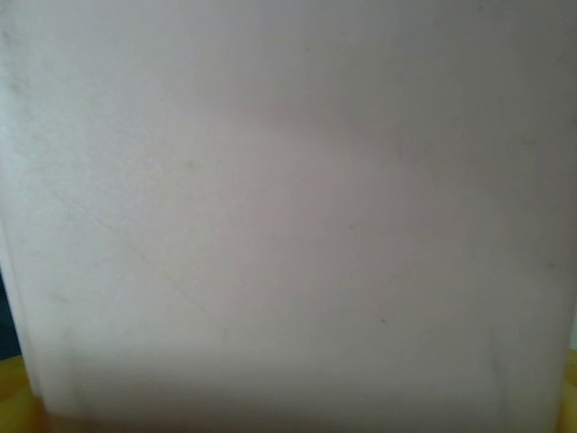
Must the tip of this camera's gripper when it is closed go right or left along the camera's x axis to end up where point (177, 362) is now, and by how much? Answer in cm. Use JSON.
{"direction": "left", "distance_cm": 1.9}

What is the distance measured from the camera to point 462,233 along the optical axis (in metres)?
0.049

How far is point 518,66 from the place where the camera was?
0.044 m

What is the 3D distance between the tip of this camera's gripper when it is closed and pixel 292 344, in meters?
0.043

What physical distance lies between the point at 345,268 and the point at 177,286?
2.4 centimetres

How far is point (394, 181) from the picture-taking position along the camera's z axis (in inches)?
1.85

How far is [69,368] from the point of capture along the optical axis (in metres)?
0.056

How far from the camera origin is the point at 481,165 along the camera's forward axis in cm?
4.7

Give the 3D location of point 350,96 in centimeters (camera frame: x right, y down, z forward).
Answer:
(0.8, -1.6, 4.5)

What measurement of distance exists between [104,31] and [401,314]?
55 millimetres

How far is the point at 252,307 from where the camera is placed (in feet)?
0.171

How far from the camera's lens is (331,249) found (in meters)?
0.049

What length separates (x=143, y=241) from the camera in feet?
0.164

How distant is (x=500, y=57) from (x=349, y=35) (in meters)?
0.019

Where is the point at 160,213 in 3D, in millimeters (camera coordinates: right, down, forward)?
(-18, -1, 49)

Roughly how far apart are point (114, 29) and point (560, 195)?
62 mm

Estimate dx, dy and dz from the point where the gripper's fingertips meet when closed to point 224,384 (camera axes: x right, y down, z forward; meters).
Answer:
(-0.012, -0.009, -0.038)

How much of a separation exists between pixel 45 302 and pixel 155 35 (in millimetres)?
41

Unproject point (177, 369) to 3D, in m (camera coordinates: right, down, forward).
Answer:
(-0.017, 0.023, 0.055)

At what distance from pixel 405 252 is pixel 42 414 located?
0.063 metres

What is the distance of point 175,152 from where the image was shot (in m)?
0.047
